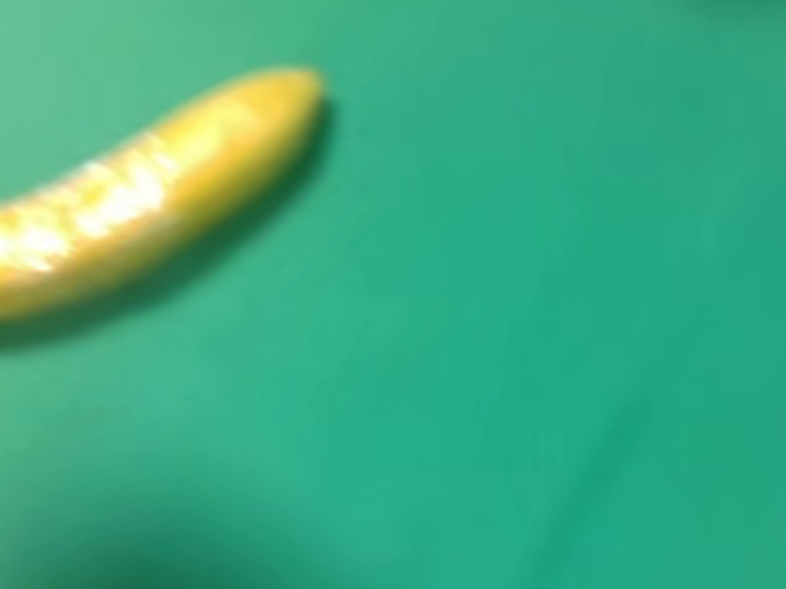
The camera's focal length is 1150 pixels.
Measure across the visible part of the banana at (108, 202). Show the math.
True size ≈ 4.0 cm
Opposite edges: (92, 161), (137, 274)
Apparent size = √((137 − 92)² + (274 − 161)²) = 122 px
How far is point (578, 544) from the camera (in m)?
0.395
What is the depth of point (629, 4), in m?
0.427
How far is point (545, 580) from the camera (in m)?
0.393
